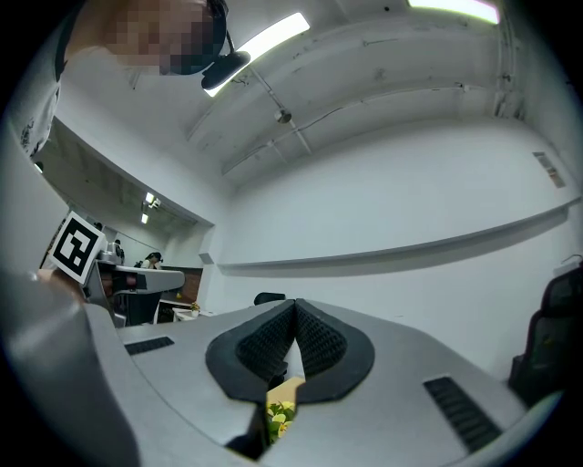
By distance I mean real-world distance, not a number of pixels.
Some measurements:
line length the spot at pixel (x=207, y=233) to the spot at pixel (x=210, y=121): 1.9 m
distant one of the spot at pixel (x=210, y=121), the spot at pixel (x=207, y=233): the spot at pixel (x=207, y=233)
Euclidean the spot at pixel (x=264, y=146)–the spot at pixel (x=240, y=298): 2.3 m
depth to the spot at pixel (x=267, y=169): 2.4 m
nearest pick (the spot at pixel (x=264, y=146), the spot at pixel (x=240, y=298)): the spot at pixel (x=240, y=298)
the spot at pixel (x=197, y=245) z distance from camera: 3.0 m
distance the spot at pixel (x=267, y=169) to the spot at pixel (x=265, y=110): 1.0 m
depth to the spot at pixel (x=265, y=110): 1.6 m
